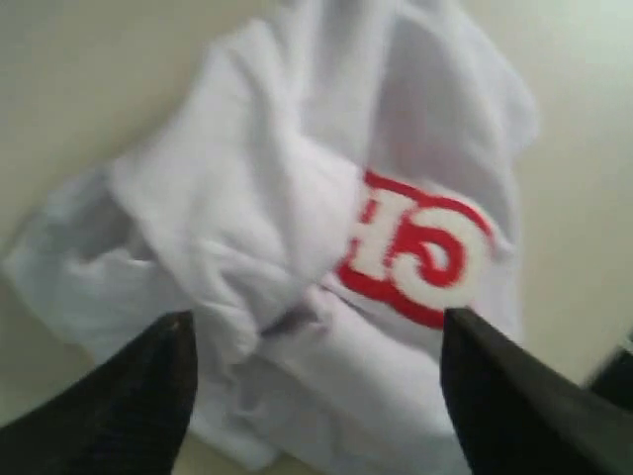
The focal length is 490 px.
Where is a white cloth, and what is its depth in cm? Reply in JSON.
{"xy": [321, 202], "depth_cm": 27.4}
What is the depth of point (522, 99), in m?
0.376
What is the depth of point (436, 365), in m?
0.307
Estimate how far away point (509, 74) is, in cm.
37.5
